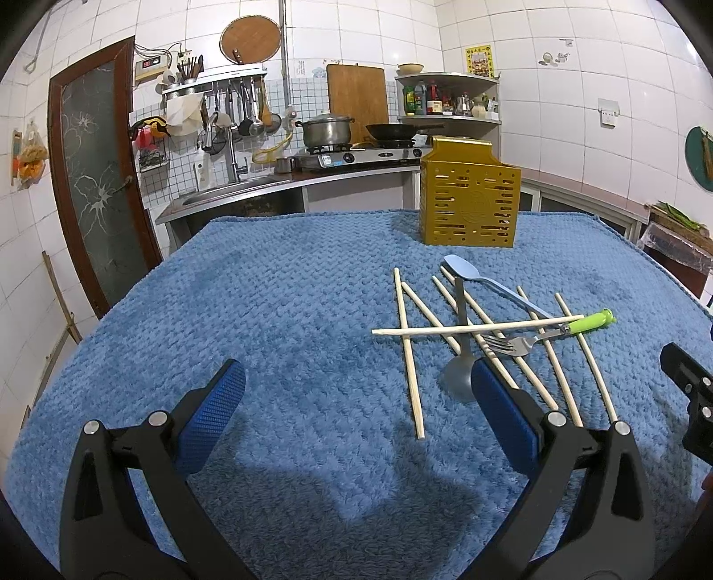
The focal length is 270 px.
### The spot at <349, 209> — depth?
~129.0 centimetres

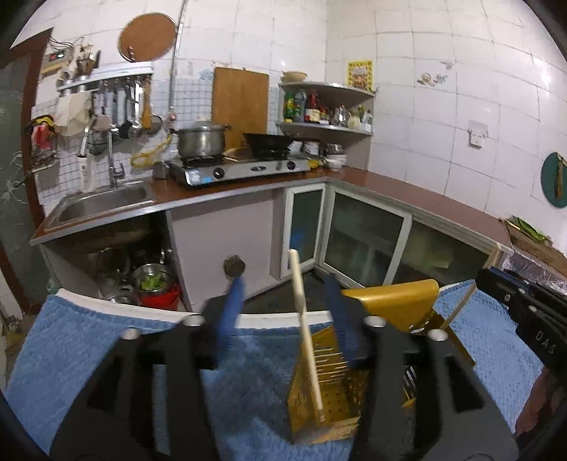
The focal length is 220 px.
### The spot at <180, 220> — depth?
~84.0 centimetres

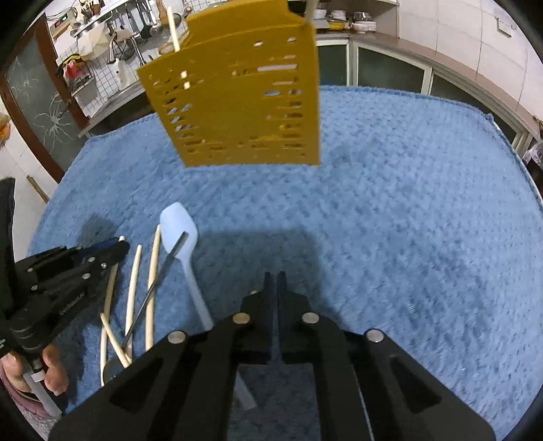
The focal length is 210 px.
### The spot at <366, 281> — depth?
~12.8 centimetres

